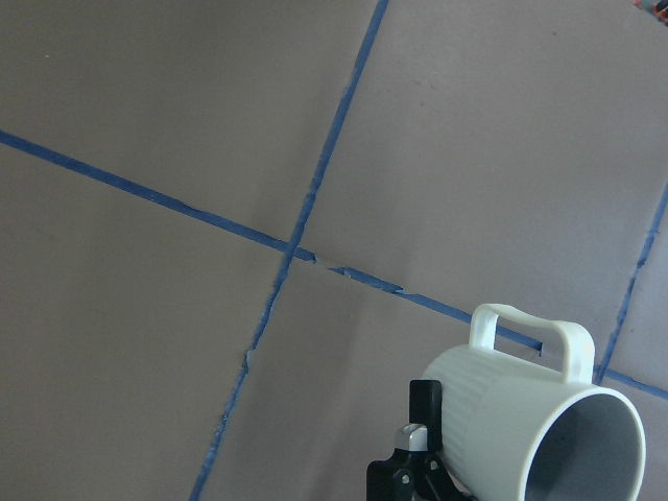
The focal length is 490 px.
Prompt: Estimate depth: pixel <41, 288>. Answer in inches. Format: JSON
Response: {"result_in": 15.9}

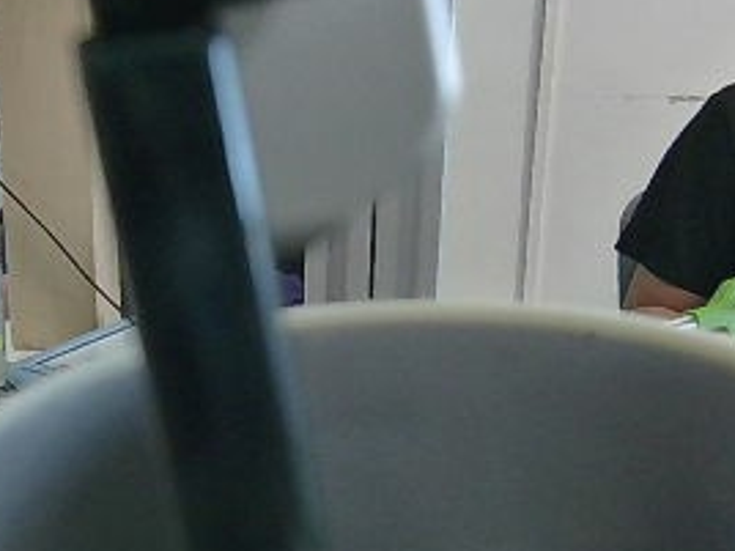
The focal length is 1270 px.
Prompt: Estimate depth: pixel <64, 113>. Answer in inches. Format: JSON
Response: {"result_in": 48.2}

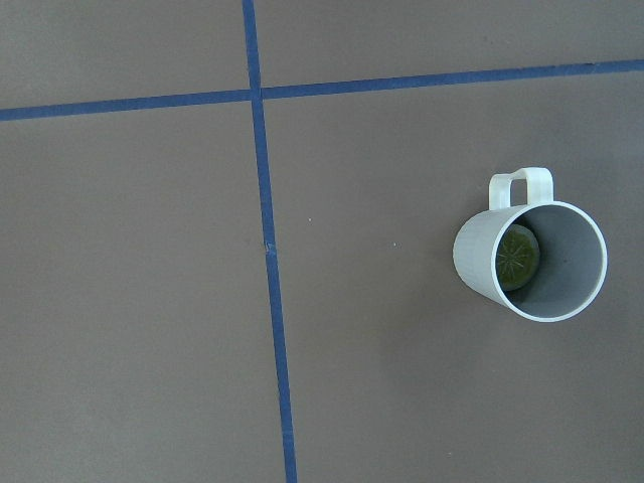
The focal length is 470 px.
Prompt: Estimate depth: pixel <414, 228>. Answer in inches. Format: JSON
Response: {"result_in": 16.4}

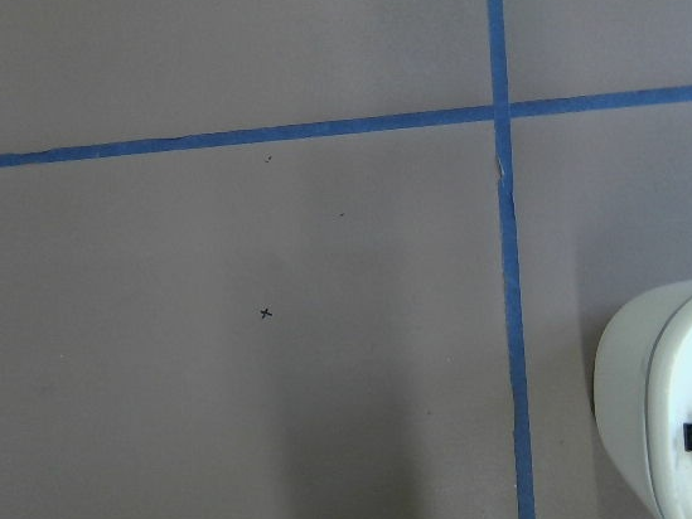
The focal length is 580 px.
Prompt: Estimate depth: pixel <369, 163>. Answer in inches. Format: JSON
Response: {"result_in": 15.7}

